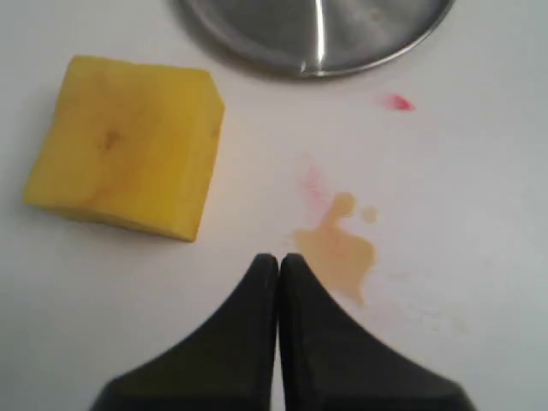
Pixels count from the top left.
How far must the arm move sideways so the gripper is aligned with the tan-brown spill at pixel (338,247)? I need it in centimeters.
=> Should be 5.0cm to the right.
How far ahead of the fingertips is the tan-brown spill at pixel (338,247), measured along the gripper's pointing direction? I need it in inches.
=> 7.2in or so.
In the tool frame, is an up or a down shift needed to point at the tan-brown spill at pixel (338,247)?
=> Shift down.
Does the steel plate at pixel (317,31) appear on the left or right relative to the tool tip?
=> Pretty sure it's right.
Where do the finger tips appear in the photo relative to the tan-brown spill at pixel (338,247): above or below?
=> The finger tips appear below the tan-brown spill at pixel (338,247) in the photo.
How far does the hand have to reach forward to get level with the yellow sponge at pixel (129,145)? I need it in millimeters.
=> 169mm more.
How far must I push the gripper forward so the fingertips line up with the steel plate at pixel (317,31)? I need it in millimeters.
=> 293mm.
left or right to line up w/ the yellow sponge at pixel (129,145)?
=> That's left.
